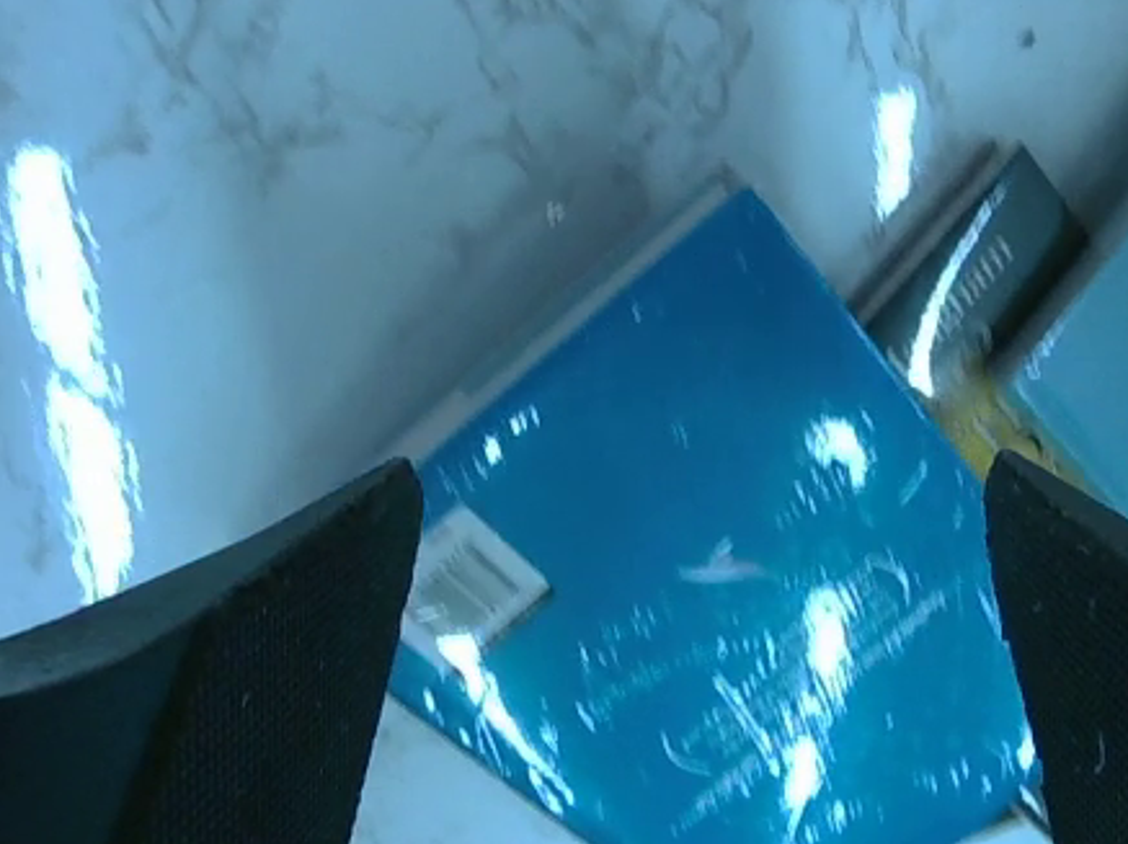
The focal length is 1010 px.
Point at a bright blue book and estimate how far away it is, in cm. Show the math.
Pixel: (700, 618)
Edge pixels: (510, 781), (942, 436)
Size in the image = √((942 - 510)² + (781 - 436)²) = 553 px
Actual size ≈ 14.7 cm
Depth = focal length × actual size / size in the image = 1010 × 14.7 / 553 = 26.8 cm
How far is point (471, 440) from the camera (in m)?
0.236
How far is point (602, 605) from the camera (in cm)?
25.8
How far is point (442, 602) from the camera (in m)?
0.246
